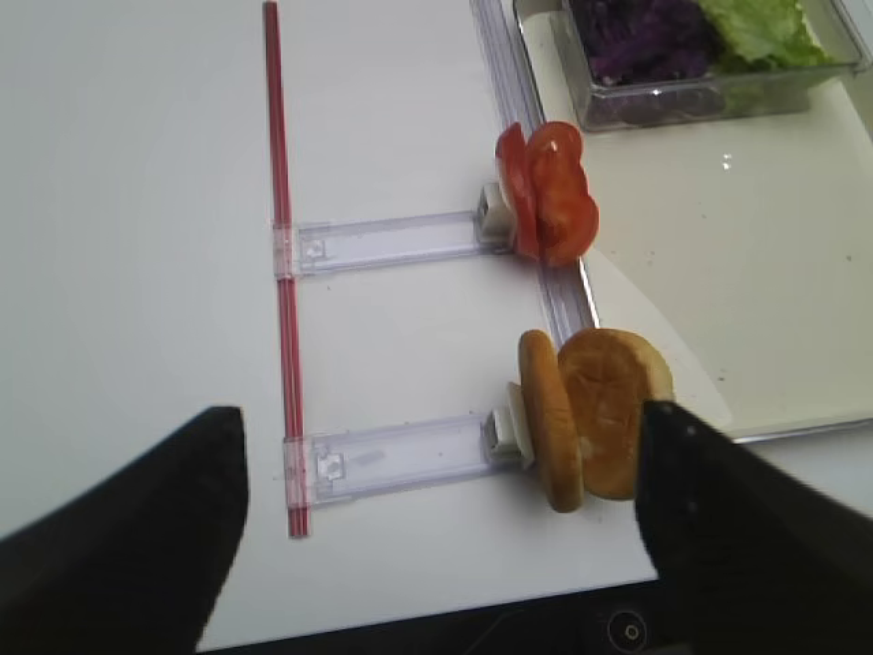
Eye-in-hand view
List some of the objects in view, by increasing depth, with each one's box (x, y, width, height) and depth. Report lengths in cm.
bread bun: [518, 330, 66, 183], 29.9 cm
bread bun: [558, 329, 116, 170], 34.4 cm
red rod: [263, 1, 47, 537], 36.8 cm
red tomato slice: [495, 123, 45, 136], 39.9 cm
red tomato slice: [528, 139, 71, 127], 40.0 cm
red tomato slice: [528, 121, 54, 41], 40.9 cm
white tray: [516, 0, 357, 437], 44.5 cm
clear plastic container: [551, 0, 317, 132], 46.2 cm
green lettuce: [697, 0, 135, 70], 47.8 cm
purple cabbage: [572, 0, 152, 86], 47.9 cm

